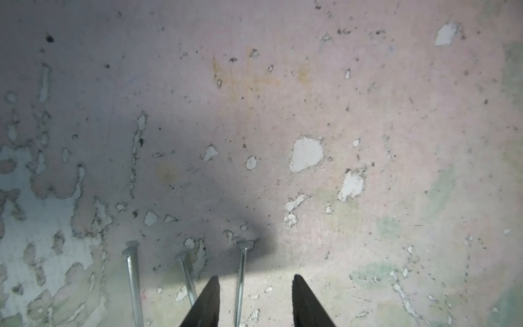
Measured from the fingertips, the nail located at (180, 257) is 1.7 in away.
